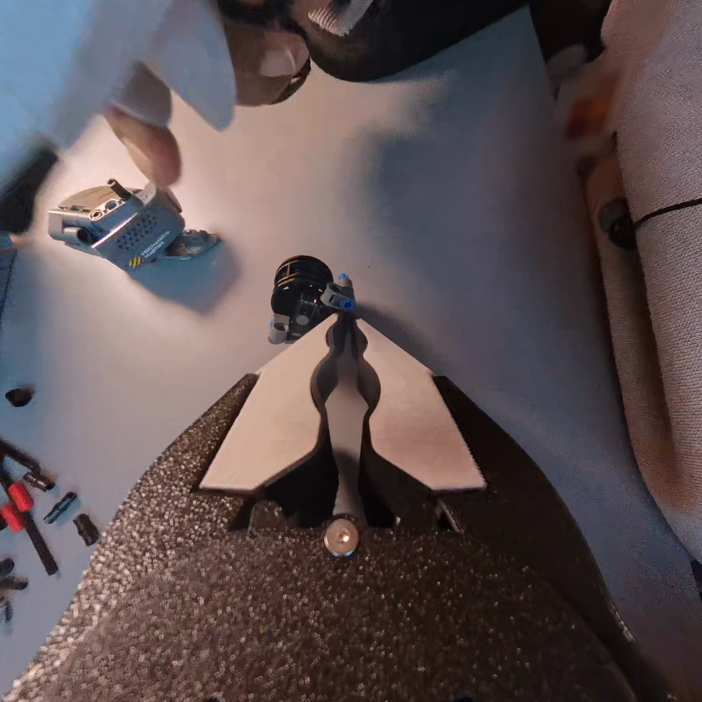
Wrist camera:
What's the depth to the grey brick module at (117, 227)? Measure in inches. About 5.7 in
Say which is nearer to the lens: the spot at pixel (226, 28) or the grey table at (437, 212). The spot at pixel (226, 28)
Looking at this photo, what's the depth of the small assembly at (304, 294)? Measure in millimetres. About 134 mm
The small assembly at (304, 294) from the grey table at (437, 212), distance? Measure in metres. About 0.097 m
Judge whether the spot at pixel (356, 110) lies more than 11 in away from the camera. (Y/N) N
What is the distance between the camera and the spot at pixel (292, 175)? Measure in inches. About 7.3 in
